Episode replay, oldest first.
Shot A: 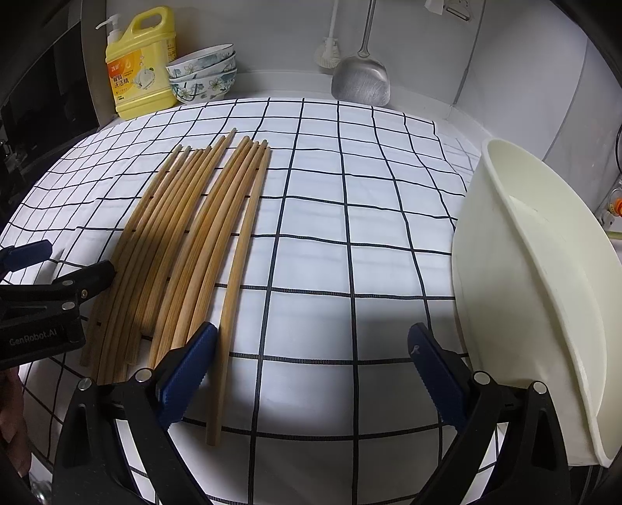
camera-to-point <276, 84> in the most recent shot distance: 346 mm.
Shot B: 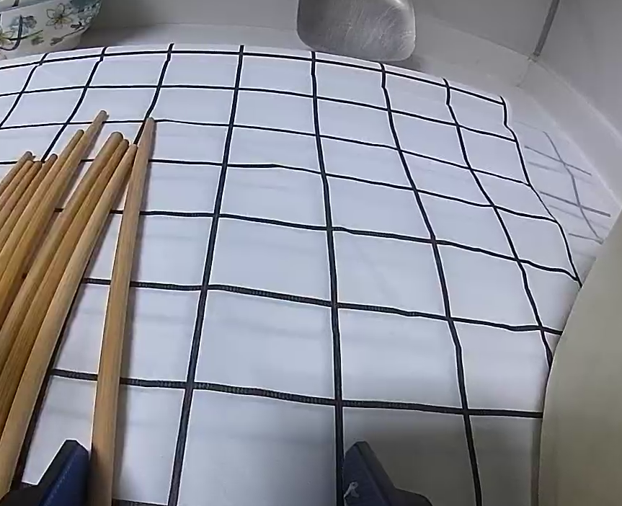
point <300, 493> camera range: 109 mm.
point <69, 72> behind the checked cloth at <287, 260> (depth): 79 mm.
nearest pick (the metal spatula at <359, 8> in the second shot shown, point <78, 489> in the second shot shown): Point <78, 489> in the second shot shown.
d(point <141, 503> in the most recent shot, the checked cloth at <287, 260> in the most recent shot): 102 mm.
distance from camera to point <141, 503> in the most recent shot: 97 mm.
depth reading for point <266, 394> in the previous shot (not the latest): 99 mm.
